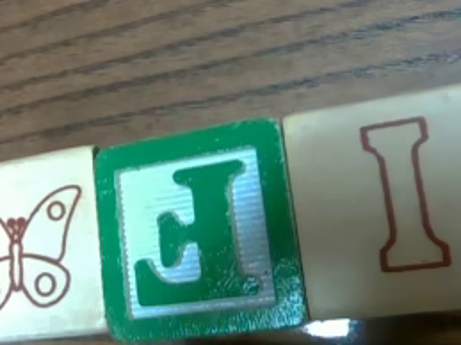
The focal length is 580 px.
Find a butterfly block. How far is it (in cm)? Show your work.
Location: (22, 287)
Edge pixels: (13, 161), (26, 339)
Size in pixels = √((26 - 13)² + (339 - 161)²) = 178 px
Physical size ≈ 2.9 cm
Distance from the camera = focal length × physical size / size in pixels = 580 × 2.9 / 178 = 9.4 cm
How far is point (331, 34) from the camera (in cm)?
11.3
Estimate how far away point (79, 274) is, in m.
0.089
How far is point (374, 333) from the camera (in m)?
0.103
